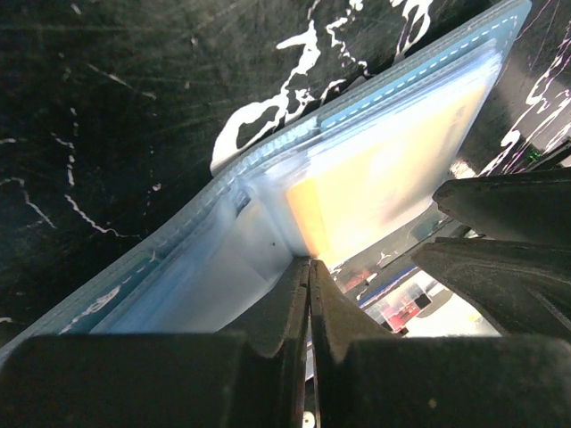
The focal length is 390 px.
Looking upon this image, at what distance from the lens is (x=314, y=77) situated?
7.4 cm

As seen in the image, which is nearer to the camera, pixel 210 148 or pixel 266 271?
pixel 210 148

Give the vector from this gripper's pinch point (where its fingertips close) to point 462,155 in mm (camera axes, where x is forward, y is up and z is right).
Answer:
(26, 47, 75)

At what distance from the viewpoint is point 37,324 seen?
80 mm

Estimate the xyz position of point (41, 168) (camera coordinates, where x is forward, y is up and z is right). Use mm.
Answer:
(57, 6, -34)

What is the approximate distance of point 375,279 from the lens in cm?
32.2

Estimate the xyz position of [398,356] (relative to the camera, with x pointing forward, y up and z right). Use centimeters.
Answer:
(3.2, -1.2, 0.9)

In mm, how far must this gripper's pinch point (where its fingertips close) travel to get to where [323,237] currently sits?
26

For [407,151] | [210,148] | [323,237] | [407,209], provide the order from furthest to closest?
[407,209] → [323,237] → [407,151] → [210,148]

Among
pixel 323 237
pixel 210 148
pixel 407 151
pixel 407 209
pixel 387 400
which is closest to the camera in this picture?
pixel 387 400

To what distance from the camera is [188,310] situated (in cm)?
9.6

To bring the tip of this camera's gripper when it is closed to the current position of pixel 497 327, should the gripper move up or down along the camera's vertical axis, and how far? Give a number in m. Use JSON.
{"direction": "down", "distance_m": 0.022}

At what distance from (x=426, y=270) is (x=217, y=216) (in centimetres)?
8.7

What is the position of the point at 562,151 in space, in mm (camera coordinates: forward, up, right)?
(367, 64, 279)

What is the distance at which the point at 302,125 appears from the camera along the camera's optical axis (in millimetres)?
81

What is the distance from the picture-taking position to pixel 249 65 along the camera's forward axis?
2.48 inches

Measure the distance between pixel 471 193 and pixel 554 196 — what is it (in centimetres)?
2.7

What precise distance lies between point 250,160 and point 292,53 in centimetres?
2.4

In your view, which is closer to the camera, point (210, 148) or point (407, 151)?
point (210, 148)

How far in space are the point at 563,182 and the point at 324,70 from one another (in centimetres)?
9.8

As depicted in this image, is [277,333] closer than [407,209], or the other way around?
[277,333]

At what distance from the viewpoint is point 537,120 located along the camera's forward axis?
20.6cm

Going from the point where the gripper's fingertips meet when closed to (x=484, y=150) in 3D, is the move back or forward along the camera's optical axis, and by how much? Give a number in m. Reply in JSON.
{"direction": "forward", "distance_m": 0.040}

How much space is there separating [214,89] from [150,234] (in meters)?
0.037

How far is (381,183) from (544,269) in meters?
0.054

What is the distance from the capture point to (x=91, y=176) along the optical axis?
63 millimetres

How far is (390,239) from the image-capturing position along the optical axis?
0.759ft
